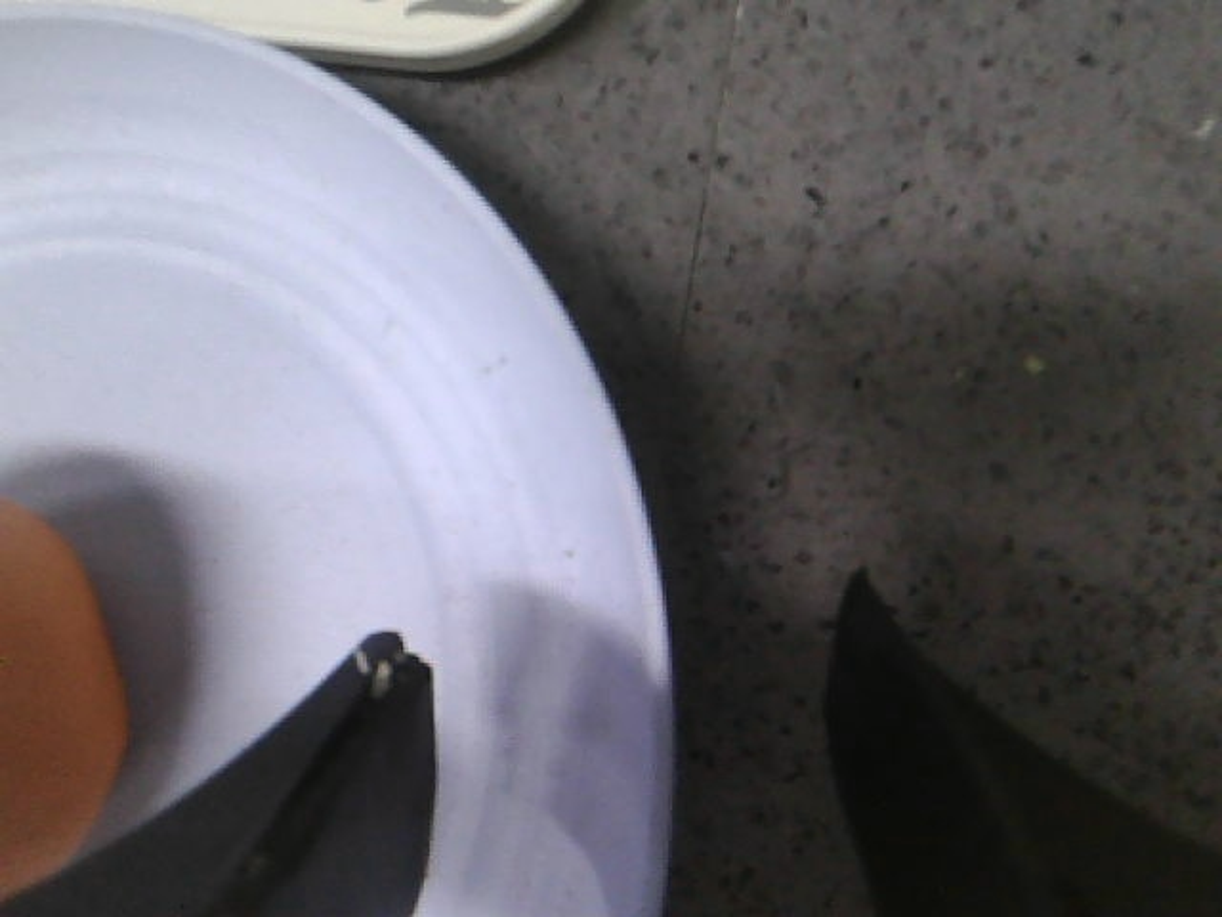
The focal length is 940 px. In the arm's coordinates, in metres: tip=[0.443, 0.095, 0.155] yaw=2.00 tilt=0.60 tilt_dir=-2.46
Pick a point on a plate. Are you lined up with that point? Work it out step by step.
Plate: at (308, 419)
Going straight down, the gripper lands at: (633, 693)
Offset right in the picture ~ -0.059 m
Offset up in the picture ~ 0.045 m
Picture right, in the arm's axes = (cos(yaw), sin(yaw)) = (cos(2.00), sin(2.00)) = (-0.416, 0.909)
Picture up, in the arm's axes = (-sin(yaw), cos(yaw)) = (-0.909, -0.416)
Move = offset right * picture right + offset up * picture up = -0.059 * (-0.416, 0.909) + 0.045 * (-0.909, -0.416) = (-0.016, -0.072) m
Goal = tip + move = (0.443, 0.095) + (-0.016, -0.072) = (0.427, 0.023) m
Distance to move = sqrt((-0.016)**2 + (-0.072)**2) = 0.074 m
Lined up (within 0.02 m)? 0.074 >= 0.02, so no
